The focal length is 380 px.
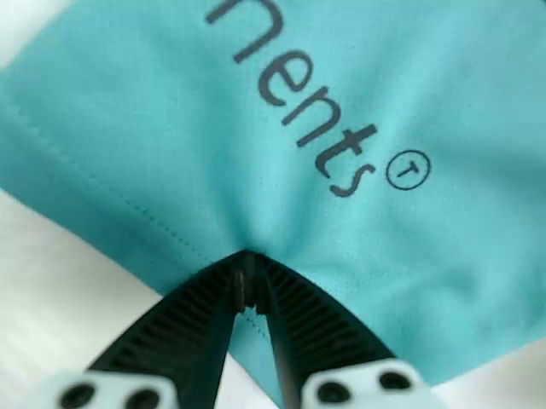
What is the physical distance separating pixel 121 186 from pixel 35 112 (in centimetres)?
3.2

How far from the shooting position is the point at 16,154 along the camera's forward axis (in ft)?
0.389

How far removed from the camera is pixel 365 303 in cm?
16.4

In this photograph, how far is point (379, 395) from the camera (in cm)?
7.2

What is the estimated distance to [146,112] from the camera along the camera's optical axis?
0.118m

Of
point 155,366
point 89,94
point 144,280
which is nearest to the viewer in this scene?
point 155,366

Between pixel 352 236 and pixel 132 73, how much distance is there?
0.095m

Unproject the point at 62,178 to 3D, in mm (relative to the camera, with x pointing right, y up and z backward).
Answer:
(-67, 9, -123)

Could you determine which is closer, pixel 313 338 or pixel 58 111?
pixel 313 338

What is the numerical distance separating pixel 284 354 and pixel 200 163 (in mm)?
66

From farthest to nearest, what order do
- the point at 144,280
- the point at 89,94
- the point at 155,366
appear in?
the point at 144,280, the point at 89,94, the point at 155,366

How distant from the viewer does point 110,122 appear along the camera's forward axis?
0.118m

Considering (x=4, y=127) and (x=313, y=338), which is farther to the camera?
(x=4, y=127)

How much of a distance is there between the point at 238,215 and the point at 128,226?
37mm

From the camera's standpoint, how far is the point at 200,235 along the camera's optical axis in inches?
5.35

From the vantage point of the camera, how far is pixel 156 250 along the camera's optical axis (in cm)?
13.6

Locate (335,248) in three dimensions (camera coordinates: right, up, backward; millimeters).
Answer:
(24, -17, -148)

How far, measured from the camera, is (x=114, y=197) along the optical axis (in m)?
0.127

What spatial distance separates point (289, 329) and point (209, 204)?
5.5 cm

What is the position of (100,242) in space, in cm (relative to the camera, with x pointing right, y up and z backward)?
(-5.9, -1.3, -13.2)

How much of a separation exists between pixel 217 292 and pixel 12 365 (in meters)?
0.087

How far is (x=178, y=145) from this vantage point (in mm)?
123
